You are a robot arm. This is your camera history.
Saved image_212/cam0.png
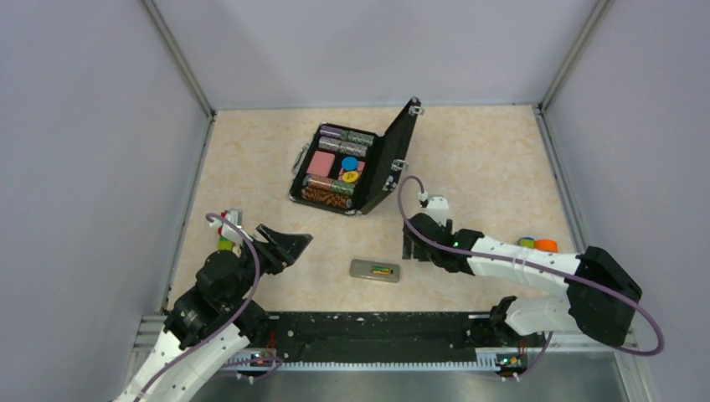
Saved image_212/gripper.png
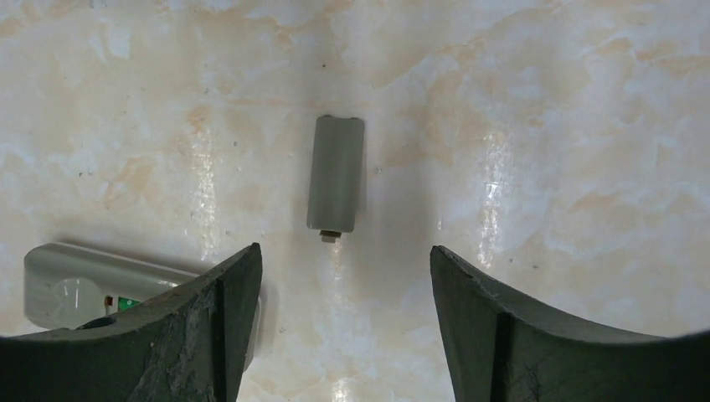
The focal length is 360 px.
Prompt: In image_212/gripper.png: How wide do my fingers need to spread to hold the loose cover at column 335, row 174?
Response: approximately 2.7 centimeters

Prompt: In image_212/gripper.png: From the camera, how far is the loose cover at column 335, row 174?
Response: approximately 17.8 centimeters

